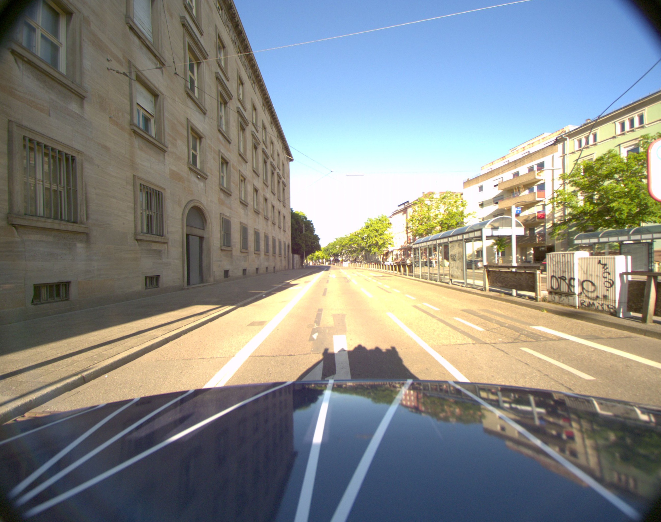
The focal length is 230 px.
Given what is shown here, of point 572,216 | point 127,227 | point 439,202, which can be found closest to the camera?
point 127,227

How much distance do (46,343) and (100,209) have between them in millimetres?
4717

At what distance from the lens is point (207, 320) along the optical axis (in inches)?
263

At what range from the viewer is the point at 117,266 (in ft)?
26.3

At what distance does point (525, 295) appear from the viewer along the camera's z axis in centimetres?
733

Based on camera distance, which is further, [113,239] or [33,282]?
[113,239]

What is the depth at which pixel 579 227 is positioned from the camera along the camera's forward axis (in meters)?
26.7

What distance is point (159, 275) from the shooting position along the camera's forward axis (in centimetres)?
994

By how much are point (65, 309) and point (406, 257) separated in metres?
59.0

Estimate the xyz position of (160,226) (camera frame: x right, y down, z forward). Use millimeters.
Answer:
(-7411, -1611, 10025)

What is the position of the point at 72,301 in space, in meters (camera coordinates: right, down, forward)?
(-7.39, 1.08, 6.63)

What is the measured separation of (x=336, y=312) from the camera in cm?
767

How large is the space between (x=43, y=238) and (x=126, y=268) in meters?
2.51

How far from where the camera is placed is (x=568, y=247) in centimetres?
2781

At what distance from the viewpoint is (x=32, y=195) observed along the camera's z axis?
6008 mm

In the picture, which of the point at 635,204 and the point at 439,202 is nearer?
the point at 635,204

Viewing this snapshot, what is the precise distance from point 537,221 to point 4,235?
1675 inches

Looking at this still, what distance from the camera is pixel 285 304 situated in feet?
30.5

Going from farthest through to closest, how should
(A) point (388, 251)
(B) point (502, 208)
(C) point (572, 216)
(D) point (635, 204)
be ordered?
1. (A) point (388, 251)
2. (B) point (502, 208)
3. (C) point (572, 216)
4. (D) point (635, 204)

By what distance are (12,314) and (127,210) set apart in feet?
14.4

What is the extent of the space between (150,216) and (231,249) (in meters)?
7.05

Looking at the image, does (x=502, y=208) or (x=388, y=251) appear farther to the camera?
(x=388, y=251)

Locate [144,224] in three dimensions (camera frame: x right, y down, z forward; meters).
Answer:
(-7.36, -1.54, 9.10)
